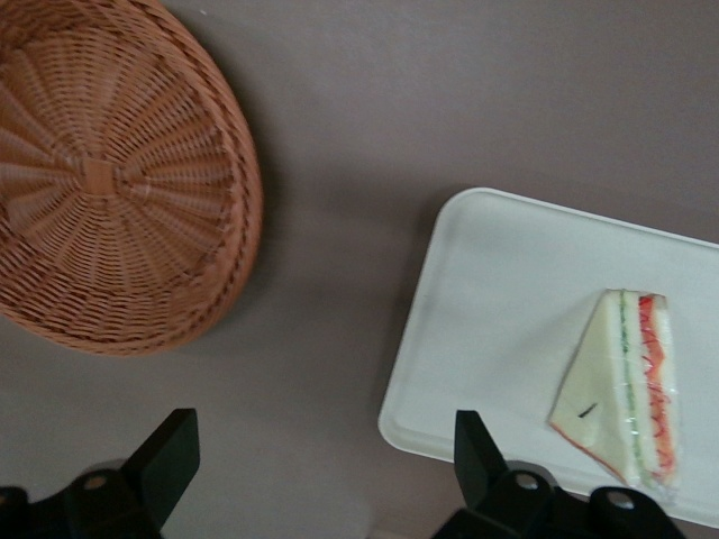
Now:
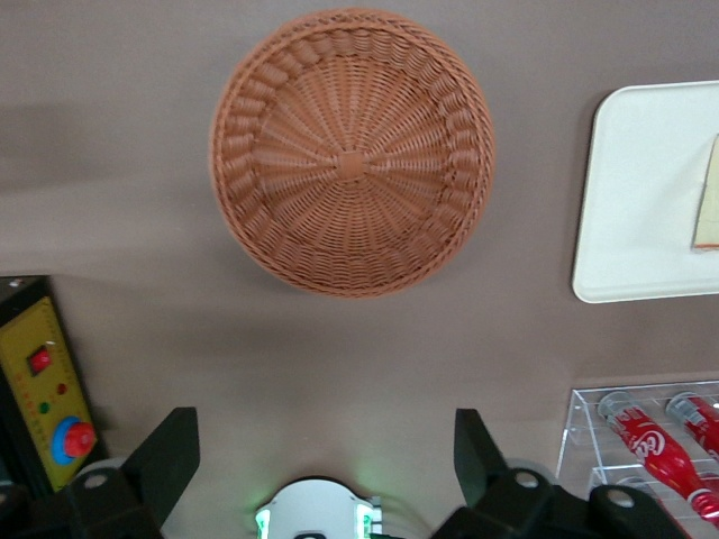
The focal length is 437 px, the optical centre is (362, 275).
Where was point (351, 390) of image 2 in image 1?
[94, 447]
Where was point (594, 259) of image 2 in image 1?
[416, 396]
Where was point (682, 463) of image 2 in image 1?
out of view
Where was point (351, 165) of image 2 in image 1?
[97, 177]
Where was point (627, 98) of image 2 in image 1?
[489, 203]
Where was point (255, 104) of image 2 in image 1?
out of view
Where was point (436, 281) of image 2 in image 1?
[208, 355]
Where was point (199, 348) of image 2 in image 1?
out of view
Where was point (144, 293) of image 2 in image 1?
out of view
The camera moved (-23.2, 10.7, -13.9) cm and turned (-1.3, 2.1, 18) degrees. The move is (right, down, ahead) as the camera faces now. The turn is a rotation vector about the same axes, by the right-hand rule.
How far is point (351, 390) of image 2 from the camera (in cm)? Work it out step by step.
In image 1: (94, 447)
Lens distortion: small
Corrected for the turn = (94, 447) rotated by (1.3, -2.1, -18) degrees = (141, 517)
Disparity in x = 141 − 351 = -210 px
Pixels from centre = 141 − 362 = -221 px
Depth = (focal length × move right − pixels from centre × move ahead) ÷ disparity = (437 × (-23.2) − (-221) × (-13.9)) ÷ (-210) = (-10138.4 − 3071.9) ÷ (-210) = -13210.3 ÷ (-210) = 62.9 cm
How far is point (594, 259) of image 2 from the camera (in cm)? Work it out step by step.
In image 1: (416, 396)
Lens distortion: small
Corrected for the turn = (416, 396) rotated by (1.3, -2.1, -18) degrees = (433, 365)
Disparity in x = 433 − 594 = -161 px
Pixels from centre = 433 − 362 = 71 px
Depth = (focal length × move right − pixels from centre × move ahead) ÷ disparity = (437 × (-23.2) − 71 × (-13.9)) ÷ (-161) = (-10138.4 − (-986.9)) ÷ (-161) = -9151.5 ÷ (-161) = 56.8 cm
